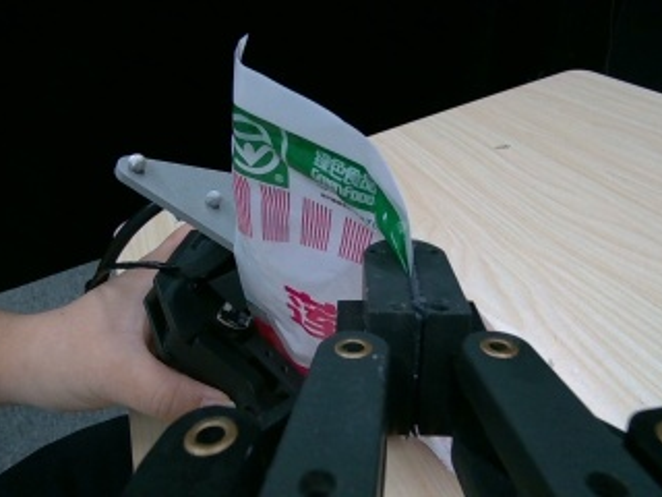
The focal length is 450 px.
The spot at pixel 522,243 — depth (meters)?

0.335 meters

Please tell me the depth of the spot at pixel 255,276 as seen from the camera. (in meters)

0.159 meters

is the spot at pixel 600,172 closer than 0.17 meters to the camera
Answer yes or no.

no

